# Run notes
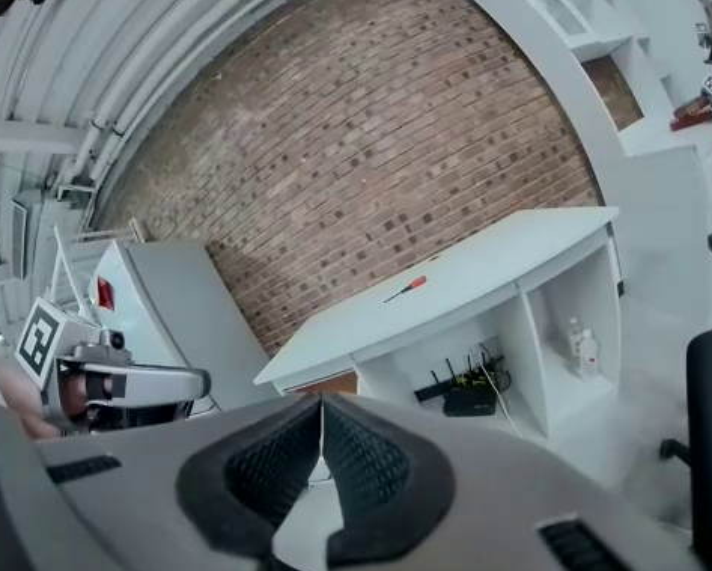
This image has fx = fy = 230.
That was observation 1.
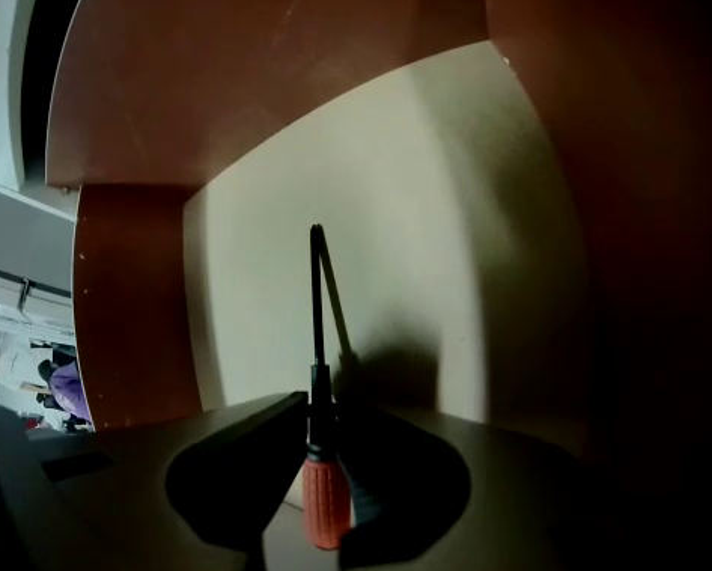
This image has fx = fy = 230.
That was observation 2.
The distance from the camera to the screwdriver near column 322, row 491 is 9.2 cm.
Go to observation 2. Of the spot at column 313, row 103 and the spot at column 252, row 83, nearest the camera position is the spot at column 252, row 83.
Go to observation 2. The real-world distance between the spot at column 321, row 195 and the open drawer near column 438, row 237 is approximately 6.2 cm.
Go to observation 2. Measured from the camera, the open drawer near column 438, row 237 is 9.2 cm away.
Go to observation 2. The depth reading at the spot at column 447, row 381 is 9.1 cm.
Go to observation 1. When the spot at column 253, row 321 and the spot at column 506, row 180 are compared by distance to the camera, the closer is the spot at column 506, row 180.
